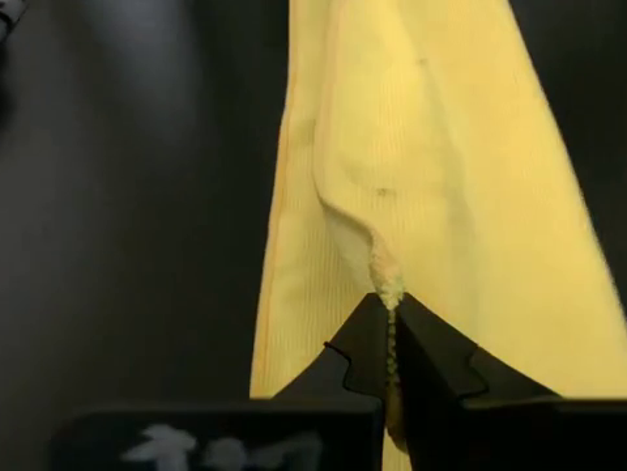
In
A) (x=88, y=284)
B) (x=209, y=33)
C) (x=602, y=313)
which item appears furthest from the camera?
(x=209, y=33)

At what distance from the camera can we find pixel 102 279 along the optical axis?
21.0 centimetres

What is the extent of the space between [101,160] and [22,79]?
0.369 ft

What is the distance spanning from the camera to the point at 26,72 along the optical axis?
310 mm

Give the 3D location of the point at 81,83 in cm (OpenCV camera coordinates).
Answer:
(-15.6, -10.3, 29.8)

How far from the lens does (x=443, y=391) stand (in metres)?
0.062

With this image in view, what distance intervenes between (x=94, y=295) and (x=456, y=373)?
18.9 centimetres

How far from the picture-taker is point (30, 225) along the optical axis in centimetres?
23.4

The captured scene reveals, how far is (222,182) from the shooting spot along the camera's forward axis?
0.236m

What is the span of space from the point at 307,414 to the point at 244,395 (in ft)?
0.477

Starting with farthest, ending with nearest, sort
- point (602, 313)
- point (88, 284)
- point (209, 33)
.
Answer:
point (209, 33) → point (88, 284) → point (602, 313)

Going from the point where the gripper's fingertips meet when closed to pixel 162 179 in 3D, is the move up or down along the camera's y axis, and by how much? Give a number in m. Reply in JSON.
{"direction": "up", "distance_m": 0.050}

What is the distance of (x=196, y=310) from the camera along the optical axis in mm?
194

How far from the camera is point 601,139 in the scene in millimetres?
222

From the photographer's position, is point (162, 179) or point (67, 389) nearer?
point (67, 389)

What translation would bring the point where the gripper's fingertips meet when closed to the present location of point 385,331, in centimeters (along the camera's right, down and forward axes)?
(-0.4, 0.0, -2.6)

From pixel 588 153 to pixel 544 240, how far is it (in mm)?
70

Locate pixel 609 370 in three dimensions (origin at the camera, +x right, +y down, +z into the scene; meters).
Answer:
(0.115, 0.053, 0.155)

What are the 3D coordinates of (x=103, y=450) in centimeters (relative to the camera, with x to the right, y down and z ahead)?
(-1.8, 1.9, 3.8)

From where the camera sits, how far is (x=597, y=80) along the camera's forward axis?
0.814 feet

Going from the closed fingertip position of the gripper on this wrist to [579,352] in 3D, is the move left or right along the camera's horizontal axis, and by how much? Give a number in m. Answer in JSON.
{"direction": "right", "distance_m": 0.087}

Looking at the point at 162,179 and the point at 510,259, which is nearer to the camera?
the point at 510,259

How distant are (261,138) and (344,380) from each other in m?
0.208

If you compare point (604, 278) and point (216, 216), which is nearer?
point (604, 278)

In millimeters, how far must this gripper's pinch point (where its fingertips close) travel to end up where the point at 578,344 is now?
106

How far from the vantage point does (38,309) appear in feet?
0.672

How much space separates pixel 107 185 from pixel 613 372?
260mm
